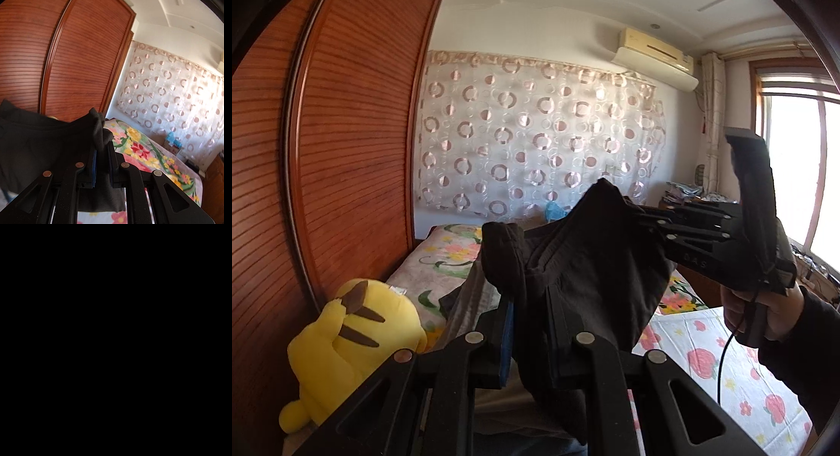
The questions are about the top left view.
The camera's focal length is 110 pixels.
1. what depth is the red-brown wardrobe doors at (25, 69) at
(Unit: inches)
18.7 in
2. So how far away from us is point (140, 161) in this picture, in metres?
0.786 m
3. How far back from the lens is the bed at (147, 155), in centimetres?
88.8 cm
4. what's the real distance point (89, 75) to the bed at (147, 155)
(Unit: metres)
0.878 m
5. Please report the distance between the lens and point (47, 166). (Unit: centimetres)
13.1 cm
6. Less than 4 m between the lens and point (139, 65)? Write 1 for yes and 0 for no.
1
